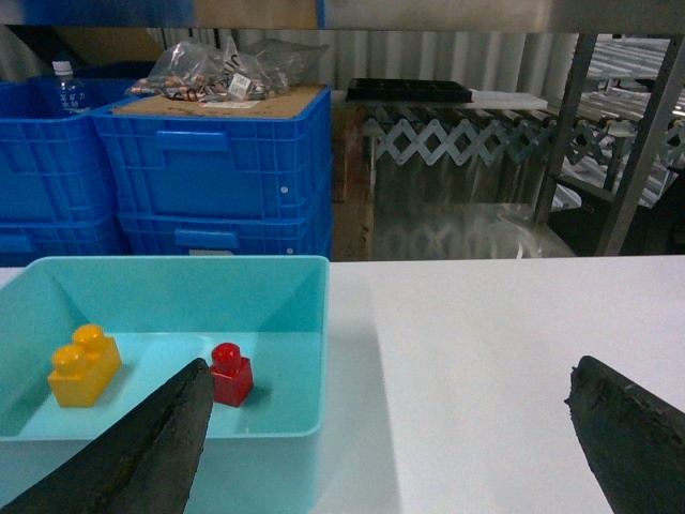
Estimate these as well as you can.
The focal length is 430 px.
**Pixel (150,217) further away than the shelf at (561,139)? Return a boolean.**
false

